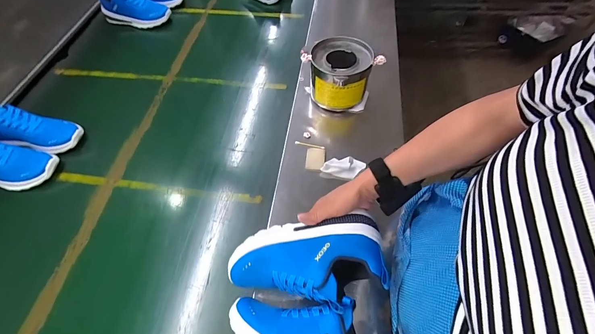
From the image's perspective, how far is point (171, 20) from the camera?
997 mm

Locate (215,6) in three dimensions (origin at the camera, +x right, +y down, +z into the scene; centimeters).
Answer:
(-29.5, -58.0, 101.8)

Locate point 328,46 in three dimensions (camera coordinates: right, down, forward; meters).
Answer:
(0.073, -0.286, 0.670)

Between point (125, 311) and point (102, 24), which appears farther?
point (102, 24)

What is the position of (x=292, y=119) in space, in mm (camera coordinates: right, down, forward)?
(-12, -111, 666)

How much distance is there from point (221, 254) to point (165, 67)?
910 mm

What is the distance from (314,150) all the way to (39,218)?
0.616 meters

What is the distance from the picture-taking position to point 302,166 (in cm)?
61.8

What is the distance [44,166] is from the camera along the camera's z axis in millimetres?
608

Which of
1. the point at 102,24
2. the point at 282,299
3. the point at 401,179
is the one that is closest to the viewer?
the point at 401,179

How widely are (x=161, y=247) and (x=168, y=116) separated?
299mm

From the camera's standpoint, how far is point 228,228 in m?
0.576

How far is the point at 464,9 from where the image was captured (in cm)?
164.5

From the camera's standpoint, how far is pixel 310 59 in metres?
0.626

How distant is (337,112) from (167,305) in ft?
1.772

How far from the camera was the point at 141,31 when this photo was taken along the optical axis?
3.114 ft

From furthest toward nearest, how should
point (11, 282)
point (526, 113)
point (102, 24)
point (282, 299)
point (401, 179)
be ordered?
1. point (102, 24)
2. point (11, 282)
3. point (282, 299)
4. point (401, 179)
5. point (526, 113)

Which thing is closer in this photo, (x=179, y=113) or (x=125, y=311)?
(x=125, y=311)

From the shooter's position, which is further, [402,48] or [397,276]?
[402,48]

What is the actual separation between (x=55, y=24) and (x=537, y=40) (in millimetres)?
2385

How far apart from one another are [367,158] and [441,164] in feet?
0.822

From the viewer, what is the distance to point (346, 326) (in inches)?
13.97

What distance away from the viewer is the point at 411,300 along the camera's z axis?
0.370m
